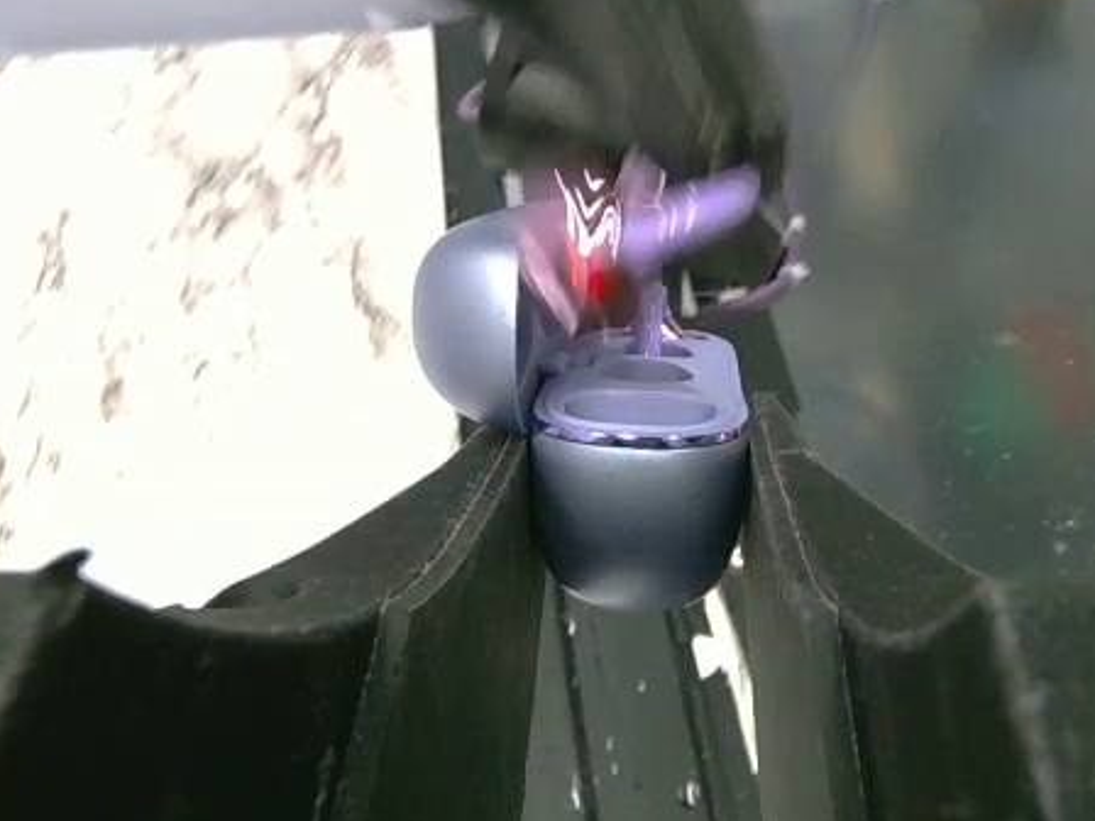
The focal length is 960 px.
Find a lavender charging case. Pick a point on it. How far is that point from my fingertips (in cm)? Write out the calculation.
Where the fingertips would meet: at (647, 418), depth ≈ 14.9 cm
Lavender charging case: at (641, 482), depth ≈ 10.9 cm
Forward = object depth - fingertip depth = 10.9 - 14.9 = -4.0 cm
Right of the fingertips ≈ 0.1 cm
Down from the fingertips ≈ 0.2 cm
Total distance = √(forward² + right² + down²) = √((-4.0)² + 0.1² + 0.2²) = 4.0 cm
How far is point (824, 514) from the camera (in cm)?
9.4
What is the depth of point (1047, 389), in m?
0.478
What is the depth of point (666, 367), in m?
0.132
